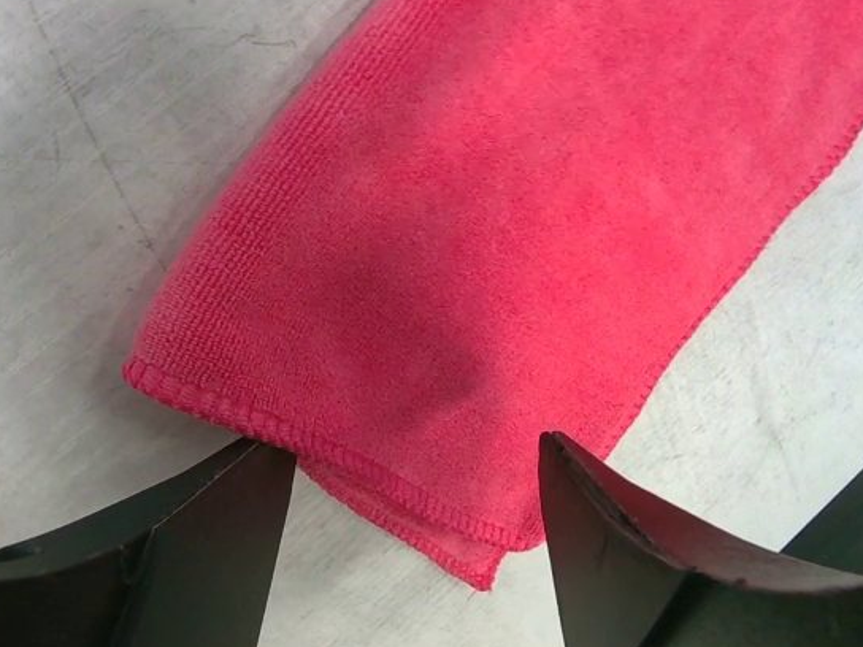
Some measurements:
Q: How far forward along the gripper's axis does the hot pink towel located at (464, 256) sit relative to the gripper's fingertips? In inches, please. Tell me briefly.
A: Approx. 1.4in.
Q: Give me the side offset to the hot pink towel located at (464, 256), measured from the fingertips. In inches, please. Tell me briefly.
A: Something like 0.5in right.
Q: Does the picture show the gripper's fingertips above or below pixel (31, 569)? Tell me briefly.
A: In the picture, the gripper's fingertips are above pixel (31, 569).
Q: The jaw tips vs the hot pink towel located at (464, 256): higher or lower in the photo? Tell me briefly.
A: In the photo, the jaw tips appear lower than the hot pink towel located at (464, 256).
